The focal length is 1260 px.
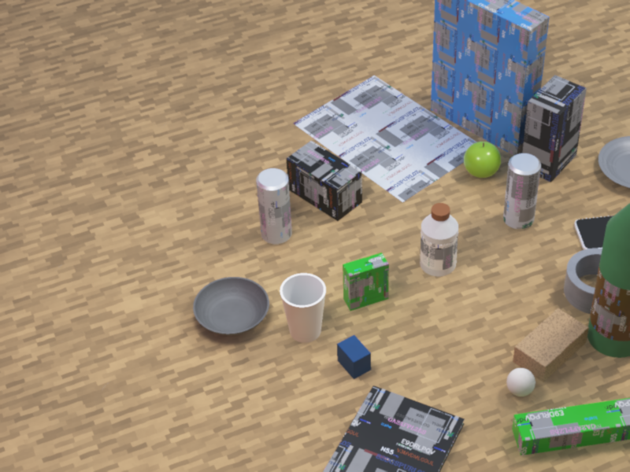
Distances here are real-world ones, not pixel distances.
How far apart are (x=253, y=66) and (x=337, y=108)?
215 millimetres

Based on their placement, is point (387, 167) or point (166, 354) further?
point (387, 167)

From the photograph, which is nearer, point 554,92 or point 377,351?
point 377,351

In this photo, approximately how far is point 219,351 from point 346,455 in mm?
290

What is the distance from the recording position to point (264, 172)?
2088mm

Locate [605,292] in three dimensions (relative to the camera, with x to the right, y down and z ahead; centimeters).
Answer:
(43.2, 8.4, 187.9)

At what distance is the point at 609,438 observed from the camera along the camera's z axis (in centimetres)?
183.9

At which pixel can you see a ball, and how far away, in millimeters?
[520, 381], 1883 millimeters

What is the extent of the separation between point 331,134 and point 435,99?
20.8cm

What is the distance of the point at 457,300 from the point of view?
80.87 inches

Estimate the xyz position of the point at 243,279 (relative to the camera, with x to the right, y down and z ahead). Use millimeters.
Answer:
(-116, 71, 2063)

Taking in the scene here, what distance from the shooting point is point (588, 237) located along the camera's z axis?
83.92 inches

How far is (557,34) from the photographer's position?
8.367 feet

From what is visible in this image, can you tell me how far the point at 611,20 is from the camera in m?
2.578

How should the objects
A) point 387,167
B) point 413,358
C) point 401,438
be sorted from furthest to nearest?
point 387,167
point 413,358
point 401,438

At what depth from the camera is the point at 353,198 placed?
7.198 feet

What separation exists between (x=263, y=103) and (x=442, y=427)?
0.831 metres

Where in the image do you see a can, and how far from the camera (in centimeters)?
(274,205), 208.8 centimeters

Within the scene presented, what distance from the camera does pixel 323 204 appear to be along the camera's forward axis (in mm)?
2195
